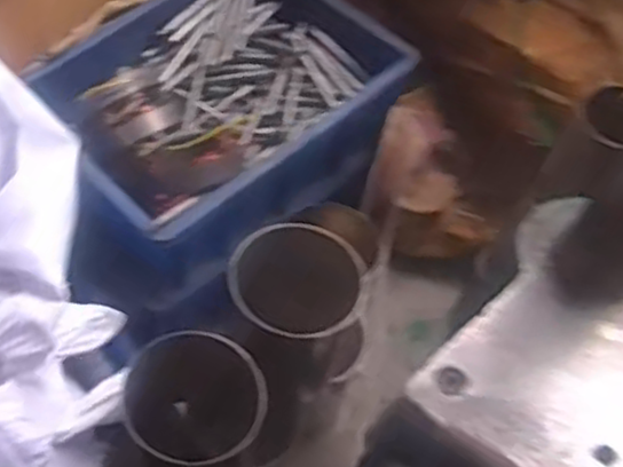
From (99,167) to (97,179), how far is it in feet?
0.047

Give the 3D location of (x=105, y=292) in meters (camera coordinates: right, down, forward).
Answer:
(-0.247, 0.070, 0.944)

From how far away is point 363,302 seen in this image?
3.808 feet

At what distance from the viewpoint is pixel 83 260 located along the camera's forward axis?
3.057 ft

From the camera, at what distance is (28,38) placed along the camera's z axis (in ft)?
2.952

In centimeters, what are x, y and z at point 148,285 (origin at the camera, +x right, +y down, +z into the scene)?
(-19.7, 6.2, 95.4)

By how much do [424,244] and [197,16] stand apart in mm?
426

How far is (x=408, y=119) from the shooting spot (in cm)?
112.6

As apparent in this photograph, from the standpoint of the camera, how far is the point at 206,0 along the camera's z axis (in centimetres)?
108.5

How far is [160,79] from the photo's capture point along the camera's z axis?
103.4 centimetres

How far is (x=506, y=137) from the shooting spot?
110.5 centimetres

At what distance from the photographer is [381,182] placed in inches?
44.06

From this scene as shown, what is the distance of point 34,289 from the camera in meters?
0.701

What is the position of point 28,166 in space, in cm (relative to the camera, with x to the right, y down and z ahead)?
(-28.8, -6.9, 78.8)
